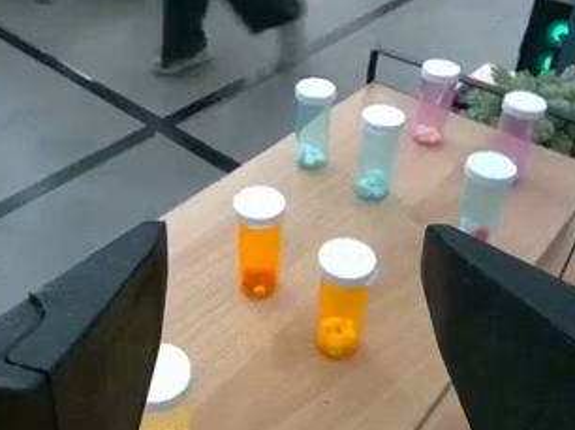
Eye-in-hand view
need distance the yellow bottle located at column 346, row 256 to the cap located at column 258, row 201
1. 5.6 cm
2. 8.3 cm
3. 12.4 cm
4. 3.8 cm
-> 1
How wide does the hand have to open to take the yellow bottle located at column 346, row 256? In centimetres, please.
-> 2.2 cm
For this image, determine the depth of the cap located at column 258, row 201.
1. 31.3 cm
2. 22.2 cm
-> 1
